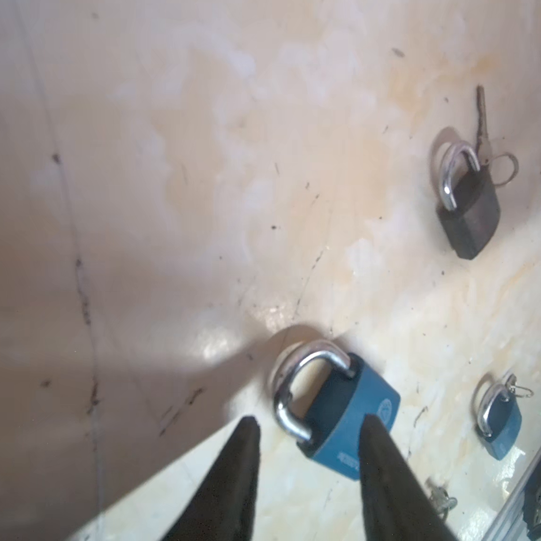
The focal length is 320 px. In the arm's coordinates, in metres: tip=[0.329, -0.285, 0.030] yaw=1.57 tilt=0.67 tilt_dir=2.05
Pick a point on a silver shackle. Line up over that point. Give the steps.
Silver shackle: pixel (316, 350)
Going straight down, the gripper lands at: (278, 409)
Error right in the picture: about 0.015 m
Error up in the picture: about 0.016 m
Picture right, in the arm's axes = (cos(yaw), sin(yaw)) = (cos(1.57), sin(1.57)) = (0.001, 1.000)
Picture up, in the arm's axes = (-sin(yaw), cos(yaw)) = (-1.000, 0.001)
Move = error right * picture right + error up * picture up = 0.015 * (0.001, 1.000) + 0.016 * (-1.000, 0.001) = (-0.016, 0.015) m
Target = tip + move = (0.329, -0.285) + (-0.016, 0.015) = (0.313, -0.270) m
Length of the move = sqrt((-0.016)^2 + 0.015^2) = 0.022 m
Lined up before moving (within 0.02 m)? 0.022 >= 0.02, so no
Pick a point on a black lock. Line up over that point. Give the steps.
Black lock: pixel (468, 210)
Going straight down, the gripper lands at: (278, 409)
Error right in the picture: about 0.092 m
Error up in the picture: about 0.059 m
Picture right, in the arm's axes = (cos(yaw), sin(yaw)) = (cos(1.57), sin(1.57)) = (0.001, 1.000)
Picture up, in the arm's axes = (-sin(yaw), cos(yaw)) = (-1.000, 0.001)
Move = error right * picture right + error up * picture up = 0.092 * (0.001, 1.000) + 0.059 * (-1.000, 0.001) = (-0.059, 0.092) m
Target = tip + move = (0.329, -0.285) + (-0.059, 0.092) = (0.270, -0.193) m
Length of the move = sqrt((-0.059)^2 + 0.092^2) = 0.109 m
Lined up before moving (within 0.02 m)? 0.109 >= 0.02, so no
